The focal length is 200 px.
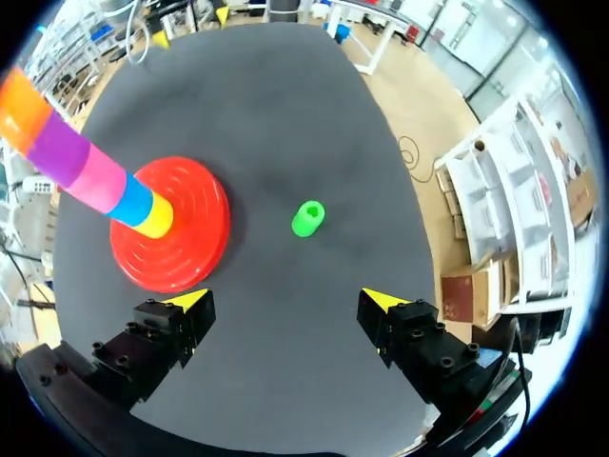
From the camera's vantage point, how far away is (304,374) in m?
0.191

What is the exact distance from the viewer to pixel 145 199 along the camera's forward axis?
147 mm

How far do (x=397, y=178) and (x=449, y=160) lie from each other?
1.387 meters

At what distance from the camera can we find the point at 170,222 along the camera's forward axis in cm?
19.5

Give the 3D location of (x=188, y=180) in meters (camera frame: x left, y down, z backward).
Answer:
(0.123, -0.050, -0.211)

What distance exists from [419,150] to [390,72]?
1.084 metres

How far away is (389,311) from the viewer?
0.241 feet

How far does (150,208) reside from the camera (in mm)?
158

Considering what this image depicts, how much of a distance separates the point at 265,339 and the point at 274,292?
58mm

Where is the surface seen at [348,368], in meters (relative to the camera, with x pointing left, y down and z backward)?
(-0.069, 0.183, -0.196)

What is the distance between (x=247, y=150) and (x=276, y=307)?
200mm

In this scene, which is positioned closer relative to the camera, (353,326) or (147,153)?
(353,326)

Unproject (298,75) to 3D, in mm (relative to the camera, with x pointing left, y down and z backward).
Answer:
(-9, -273, -302)

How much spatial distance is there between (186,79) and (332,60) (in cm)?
30.8

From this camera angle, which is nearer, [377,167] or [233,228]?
[233,228]

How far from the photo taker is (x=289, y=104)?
0.920ft

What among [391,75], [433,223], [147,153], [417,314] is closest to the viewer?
[417,314]

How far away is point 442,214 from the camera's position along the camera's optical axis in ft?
3.816

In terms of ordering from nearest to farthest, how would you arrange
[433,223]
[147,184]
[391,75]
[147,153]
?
[147,184] → [147,153] → [433,223] → [391,75]

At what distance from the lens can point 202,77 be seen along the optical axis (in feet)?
0.939

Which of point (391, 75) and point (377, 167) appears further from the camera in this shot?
point (391, 75)

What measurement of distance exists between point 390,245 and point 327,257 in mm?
87

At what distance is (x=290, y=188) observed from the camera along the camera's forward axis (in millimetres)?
245
